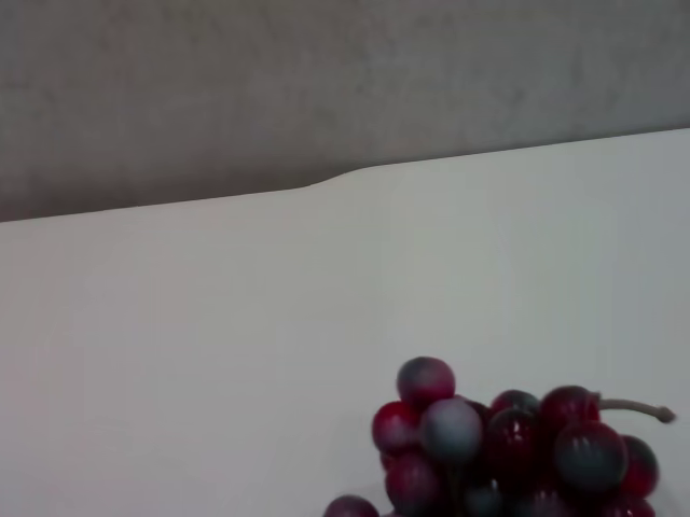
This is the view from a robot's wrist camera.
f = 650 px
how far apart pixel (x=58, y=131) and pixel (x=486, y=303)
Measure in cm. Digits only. 37.9
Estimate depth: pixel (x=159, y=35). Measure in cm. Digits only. 48.4
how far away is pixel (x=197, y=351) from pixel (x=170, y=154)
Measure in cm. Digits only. 24.1
